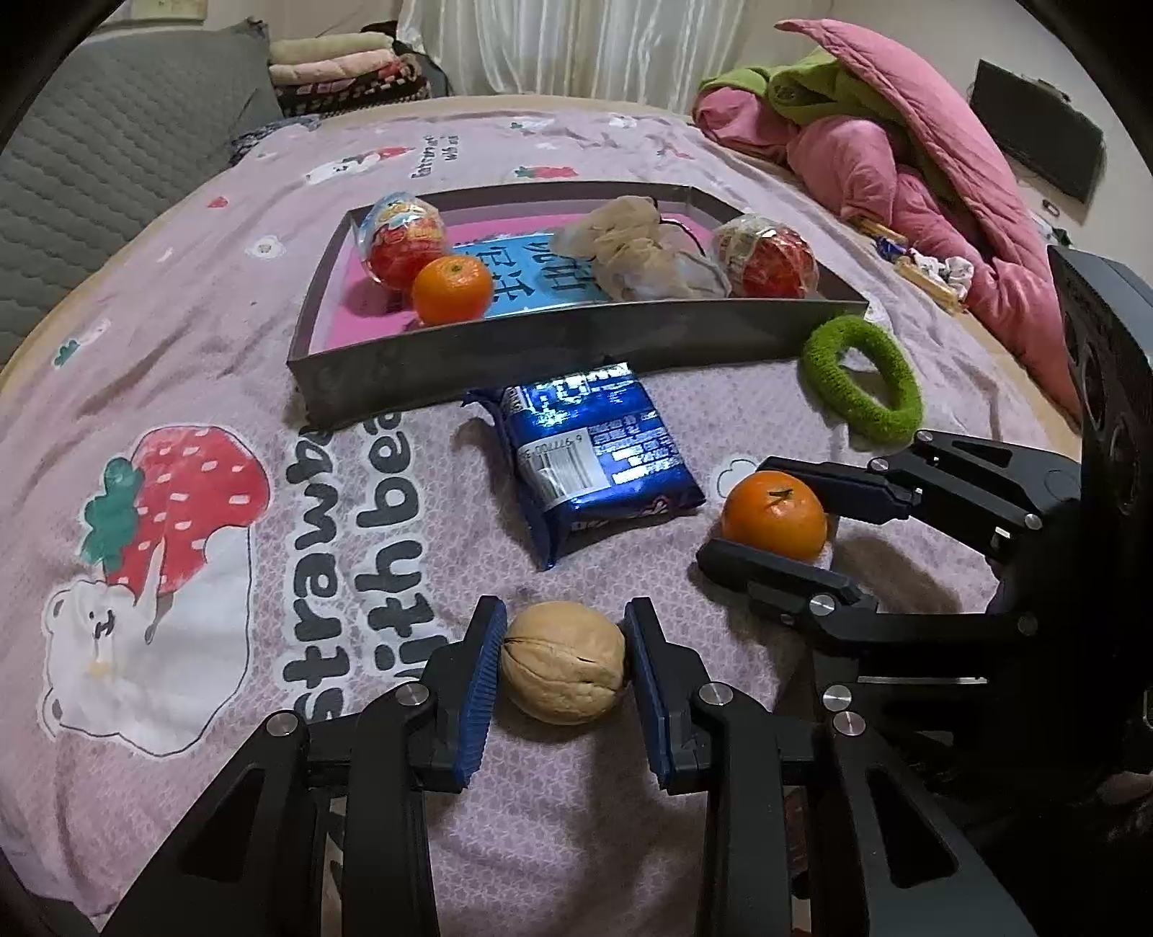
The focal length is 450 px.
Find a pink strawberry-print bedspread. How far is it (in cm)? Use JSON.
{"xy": [215, 346], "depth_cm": 20.0}
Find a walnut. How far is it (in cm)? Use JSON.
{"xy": [564, 672], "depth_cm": 9.6}
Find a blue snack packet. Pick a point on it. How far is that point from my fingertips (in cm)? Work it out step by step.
Where the fingertips would meet: at (568, 610), depth: about 13.1 cm
Blue snack packet: at (602, 461), depth: about 14.4 cm
Ahead = object depth - fingertip depth = 14.4 - 13.1 = 1.3 cm
Right of the fingertips: about 1.1 cm
Down from the fingertips: about -4.5 cm
Straight-line distance = sqrt(ahead^2 + right^2 + down^2) = sqrt(1.3^2 + 1.1^2 + (-4.5)^2) = 4.8 cm
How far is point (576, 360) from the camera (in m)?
0.18
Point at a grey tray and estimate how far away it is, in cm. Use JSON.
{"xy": [576, 346], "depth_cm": 17.5}
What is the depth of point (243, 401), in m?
0.17
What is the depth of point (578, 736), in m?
0.11
